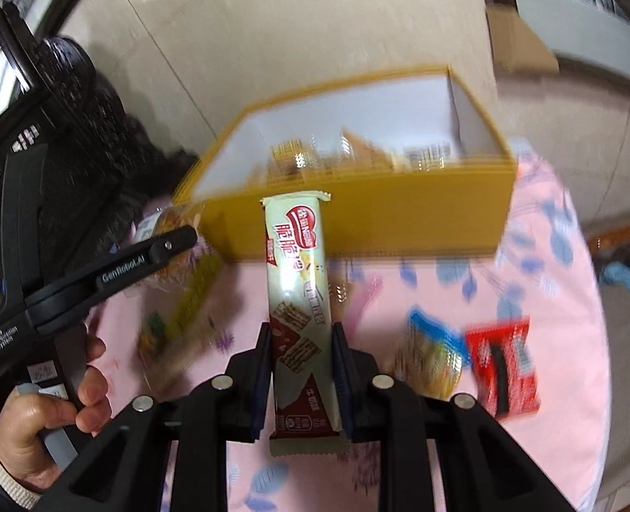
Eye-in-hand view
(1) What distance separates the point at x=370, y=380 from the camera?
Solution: 77 millimetres or so.
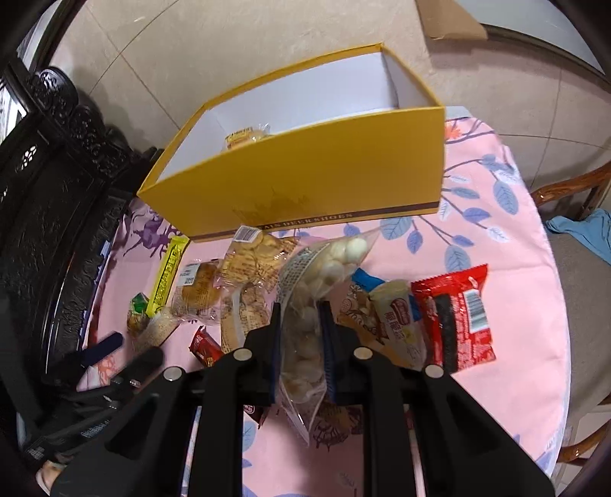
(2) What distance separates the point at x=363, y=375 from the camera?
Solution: 69 millimetres or so.
